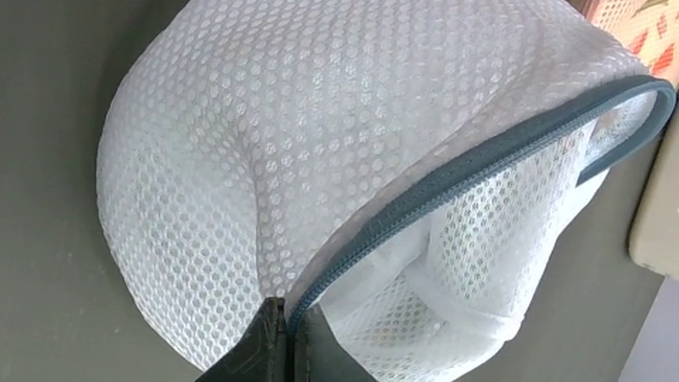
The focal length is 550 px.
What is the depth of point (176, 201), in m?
0.165
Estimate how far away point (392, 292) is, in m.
0.181
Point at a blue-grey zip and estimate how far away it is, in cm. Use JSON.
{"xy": [529, 136], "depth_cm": 11.9}
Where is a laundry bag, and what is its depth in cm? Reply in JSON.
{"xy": [367, 132], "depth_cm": 13.5}
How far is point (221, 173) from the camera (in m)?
0.154
